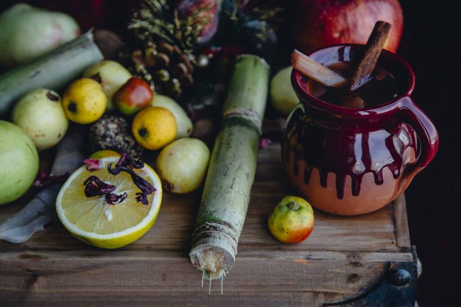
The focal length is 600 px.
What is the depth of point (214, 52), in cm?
53.9
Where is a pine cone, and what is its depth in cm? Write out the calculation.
Location: (164, 68)
Edges: (133, 51), (193, 83)
Span in pixels = √((193 − 133)² + (83 − 51)²) = 68 px
Real span ≈ 5.7 cm
Distance from the camera = focal length × real span / span in pixels = 600 × 5.7 / 68 = 50.3 cm
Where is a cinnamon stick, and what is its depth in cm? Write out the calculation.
Location: (370, 55)
Edges: (353, 90), (385, 21)
Span in pixels = √((385 − 353)² + (90 − 21)²) = 76 px
Real span ≈ 4.9 cm
Distance from the camera = focal length × real span / span in pixels = 600 × 4.9 / 76 = 38.7 cm
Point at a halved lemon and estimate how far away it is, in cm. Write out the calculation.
Location: (106, 214)
Edges: (57, 211), (160, 202)
Span in pixels = √((160 − 57)² + (211 − 202)²) = 103 px
Real span ≈ 6.9 cm
Distance from the camera = focal length × real span / span in pixels = 600 × 6.9 / 103 = 40.2 cm
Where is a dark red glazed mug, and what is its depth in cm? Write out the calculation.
Location: (356, 142)
Edges: (301, 192), (413, 87)
Span in pixels = √((413 − 301)² + (192 − 87)²) = 154 px
Real span ≈ 10.0 cm
Distance from the camera = focal length × real span / span in pixels = 600 × 10.0 / 154 = 39.0 cm
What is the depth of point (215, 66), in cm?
53.2
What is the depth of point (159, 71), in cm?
50.0
